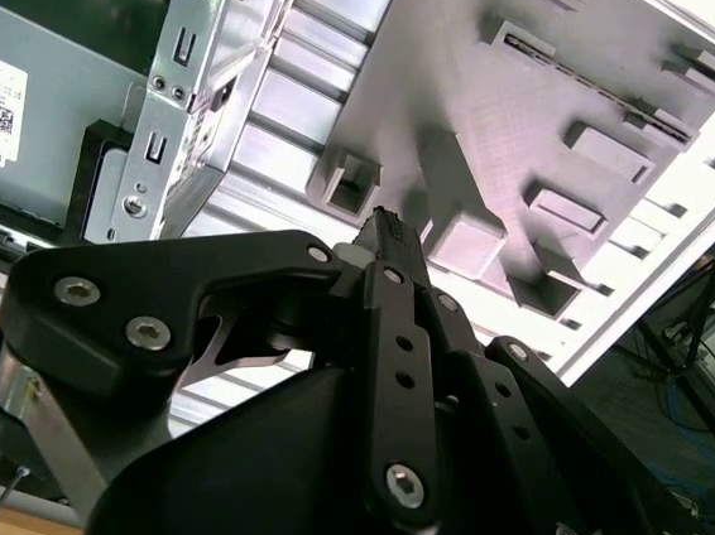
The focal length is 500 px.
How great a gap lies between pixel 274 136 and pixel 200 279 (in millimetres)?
274

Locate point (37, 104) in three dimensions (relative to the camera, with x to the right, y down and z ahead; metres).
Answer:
(-0.120, -0.061, 0.184)

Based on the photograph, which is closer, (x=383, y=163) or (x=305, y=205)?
(x=383, y=163)

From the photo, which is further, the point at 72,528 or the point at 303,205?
the point at 72,528

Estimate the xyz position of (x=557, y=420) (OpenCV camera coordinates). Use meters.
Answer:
(0.043, 0.033, 0.106)

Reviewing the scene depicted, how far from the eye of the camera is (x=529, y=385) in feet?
0.371

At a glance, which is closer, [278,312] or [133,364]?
[133,364]

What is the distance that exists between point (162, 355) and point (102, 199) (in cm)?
14.2

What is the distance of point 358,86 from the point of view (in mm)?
324

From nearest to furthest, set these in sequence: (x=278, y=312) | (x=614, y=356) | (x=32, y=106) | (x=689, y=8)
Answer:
(x=278, y=312) < (x=32, y=106) < (x=689, y=8) < (x=614, y=356)

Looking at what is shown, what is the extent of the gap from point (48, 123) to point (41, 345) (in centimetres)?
15.2

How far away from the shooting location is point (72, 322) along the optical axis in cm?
7.1

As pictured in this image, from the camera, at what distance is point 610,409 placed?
1.580m

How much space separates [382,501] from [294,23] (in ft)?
1.018

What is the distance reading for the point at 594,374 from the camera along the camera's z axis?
150.5 cm

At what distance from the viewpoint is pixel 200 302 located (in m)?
0.088

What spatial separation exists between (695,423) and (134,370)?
1976mm

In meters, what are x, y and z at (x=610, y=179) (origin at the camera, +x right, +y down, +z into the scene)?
(0.177, -0.061, 0.349)

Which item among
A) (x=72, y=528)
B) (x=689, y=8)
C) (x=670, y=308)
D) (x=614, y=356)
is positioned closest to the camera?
(x=689, y=8)

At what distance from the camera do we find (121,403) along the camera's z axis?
2.85 inches

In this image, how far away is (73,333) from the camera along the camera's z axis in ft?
0.228

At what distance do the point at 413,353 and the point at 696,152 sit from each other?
1.145ft

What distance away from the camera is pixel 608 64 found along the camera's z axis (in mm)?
311
